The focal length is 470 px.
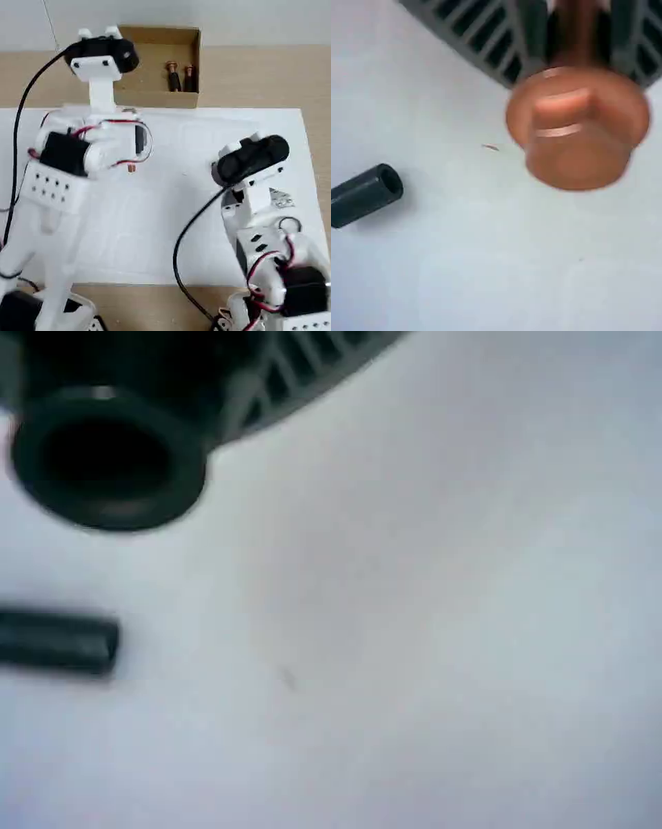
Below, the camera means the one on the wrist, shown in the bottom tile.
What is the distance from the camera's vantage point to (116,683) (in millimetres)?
257

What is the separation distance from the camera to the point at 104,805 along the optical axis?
0.759ft
